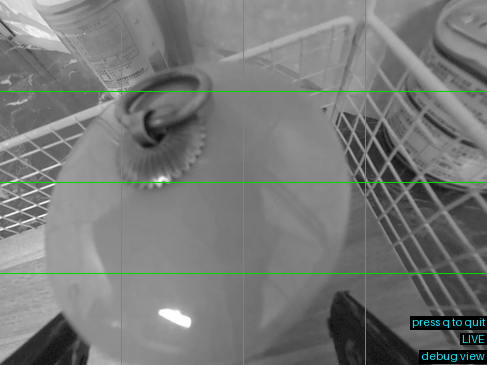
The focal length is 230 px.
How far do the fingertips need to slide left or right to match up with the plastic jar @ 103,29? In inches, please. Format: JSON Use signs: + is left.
{"left_in": 3.3}
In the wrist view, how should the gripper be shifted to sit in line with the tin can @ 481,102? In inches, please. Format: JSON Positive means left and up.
{"left_in": -4.3, "up_in": 2.7}
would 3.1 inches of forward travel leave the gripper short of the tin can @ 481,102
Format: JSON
{"estimate": false}
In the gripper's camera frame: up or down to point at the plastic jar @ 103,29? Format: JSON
{"estimate": "up"}
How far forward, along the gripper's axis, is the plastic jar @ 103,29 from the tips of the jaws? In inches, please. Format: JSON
{"estimate_in": 5.5}
